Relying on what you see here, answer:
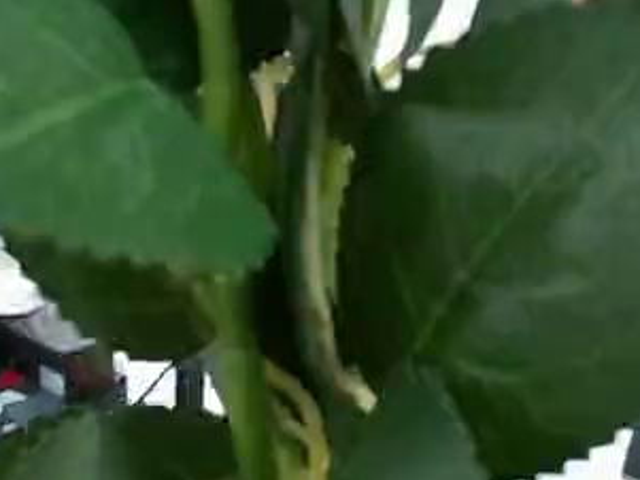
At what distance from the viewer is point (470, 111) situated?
2.91 inches

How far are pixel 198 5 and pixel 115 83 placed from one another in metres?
0.01

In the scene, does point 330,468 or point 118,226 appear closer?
point 118,226

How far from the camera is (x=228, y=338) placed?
8.3 cm

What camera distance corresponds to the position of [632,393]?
0.236 feet

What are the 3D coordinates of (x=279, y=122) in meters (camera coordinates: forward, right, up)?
(0.085, -0.004, 0.012)

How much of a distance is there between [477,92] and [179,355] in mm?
42

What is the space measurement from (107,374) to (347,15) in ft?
3.56

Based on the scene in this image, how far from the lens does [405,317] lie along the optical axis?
79 millimetres

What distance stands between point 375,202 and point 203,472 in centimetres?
3.4

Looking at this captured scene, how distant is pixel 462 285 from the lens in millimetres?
75

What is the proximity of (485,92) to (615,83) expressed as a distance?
1.1 cm

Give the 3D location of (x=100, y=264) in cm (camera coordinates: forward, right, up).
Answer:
(8.3, -2.2, -0.3)

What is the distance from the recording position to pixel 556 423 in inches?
2.93

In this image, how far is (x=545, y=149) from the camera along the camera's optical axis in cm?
7.1

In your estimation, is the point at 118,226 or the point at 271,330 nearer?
the point at 118,226

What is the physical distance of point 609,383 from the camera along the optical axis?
7.2cm

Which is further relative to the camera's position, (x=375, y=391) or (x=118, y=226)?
(x=375, y=391)

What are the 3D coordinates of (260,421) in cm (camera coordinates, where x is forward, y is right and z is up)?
(8.5, -0.6, -1.9)

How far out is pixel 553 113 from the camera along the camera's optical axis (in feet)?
0.23
